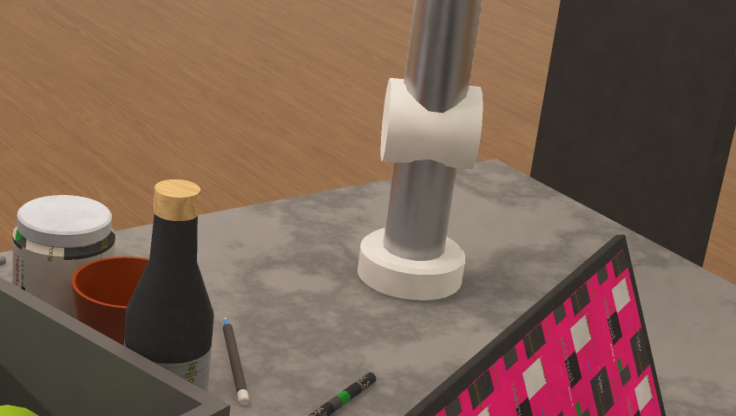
> Depth check: which is nearer the camera, the pen at (235, 364) or pixel (147, 97)?
the pen at (235, 364)
> What's the depth to the bottle at (173, 290)?
89 cm
> What distance separates pixel (730, 160) from the camera?
387 cm
> Tell me: pixel (62, 182) or pixel (655, 355), which is nearer the camera?
pixel (655, 355)
